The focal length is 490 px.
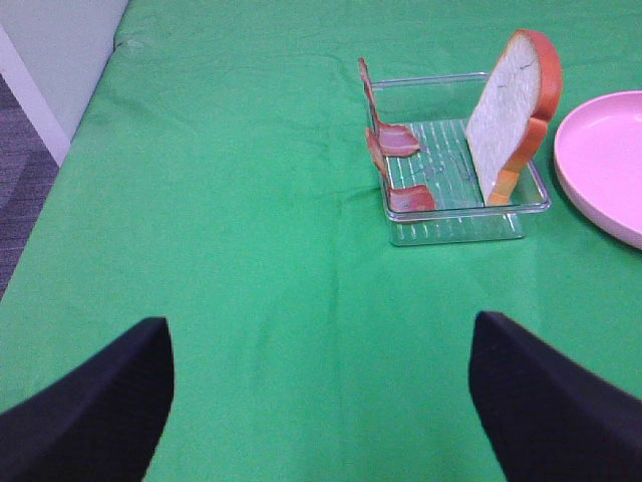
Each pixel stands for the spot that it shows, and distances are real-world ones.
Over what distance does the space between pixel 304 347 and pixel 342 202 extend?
0.155 meters

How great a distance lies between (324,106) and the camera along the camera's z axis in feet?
1.909

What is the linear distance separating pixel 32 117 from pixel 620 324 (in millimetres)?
597

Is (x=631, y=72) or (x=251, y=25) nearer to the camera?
(x=631, y=72)

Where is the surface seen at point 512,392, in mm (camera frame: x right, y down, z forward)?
(38, 34, 99)

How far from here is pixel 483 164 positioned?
0.472m

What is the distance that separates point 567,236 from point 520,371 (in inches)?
15.28

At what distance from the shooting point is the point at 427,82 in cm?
52.6

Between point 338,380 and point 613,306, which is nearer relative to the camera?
point 338,380

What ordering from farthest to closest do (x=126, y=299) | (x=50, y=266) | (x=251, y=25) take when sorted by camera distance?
(x=251, y=25), (x=50, y=266), (x=126, y=299)

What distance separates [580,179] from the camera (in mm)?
467

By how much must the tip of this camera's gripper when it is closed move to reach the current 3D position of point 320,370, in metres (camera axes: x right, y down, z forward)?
(0.001, 0.082, 0.252)

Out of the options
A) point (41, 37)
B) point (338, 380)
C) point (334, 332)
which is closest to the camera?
point (338, 380)

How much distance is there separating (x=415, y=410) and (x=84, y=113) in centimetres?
50.2

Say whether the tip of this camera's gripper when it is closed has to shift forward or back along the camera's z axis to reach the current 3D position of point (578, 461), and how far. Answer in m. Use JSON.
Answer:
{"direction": "back", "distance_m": 0.044}

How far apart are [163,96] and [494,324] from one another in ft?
1.907

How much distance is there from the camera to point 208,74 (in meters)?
0.638

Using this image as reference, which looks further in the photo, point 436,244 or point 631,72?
point 631,72

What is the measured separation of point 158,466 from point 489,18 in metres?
0.661

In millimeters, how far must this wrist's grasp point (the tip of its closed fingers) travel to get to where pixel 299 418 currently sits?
256

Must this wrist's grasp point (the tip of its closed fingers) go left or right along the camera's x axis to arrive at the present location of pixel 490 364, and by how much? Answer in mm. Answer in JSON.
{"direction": "right", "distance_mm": 37}

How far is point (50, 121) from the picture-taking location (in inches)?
21.46

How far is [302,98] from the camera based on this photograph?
1.951 feet

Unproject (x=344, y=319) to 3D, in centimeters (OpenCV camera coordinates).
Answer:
(2.1, 8.1, 39.9)

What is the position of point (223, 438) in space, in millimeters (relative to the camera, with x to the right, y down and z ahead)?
(-67, 152, 346)

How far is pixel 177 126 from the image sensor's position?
575mm

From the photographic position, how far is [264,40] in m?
0.685
